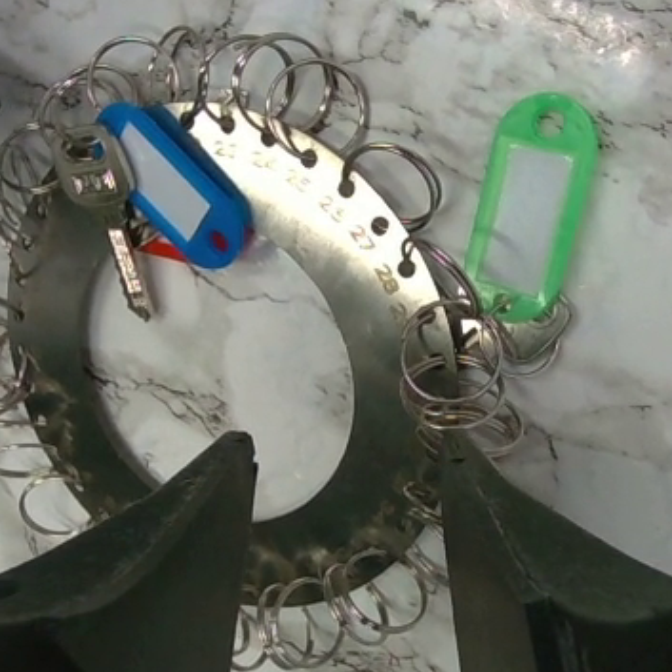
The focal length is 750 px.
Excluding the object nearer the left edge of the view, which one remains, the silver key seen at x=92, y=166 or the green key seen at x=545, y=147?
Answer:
The green key
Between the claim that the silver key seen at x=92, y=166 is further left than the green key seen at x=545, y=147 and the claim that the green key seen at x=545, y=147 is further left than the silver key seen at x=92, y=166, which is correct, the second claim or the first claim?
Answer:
The first claim
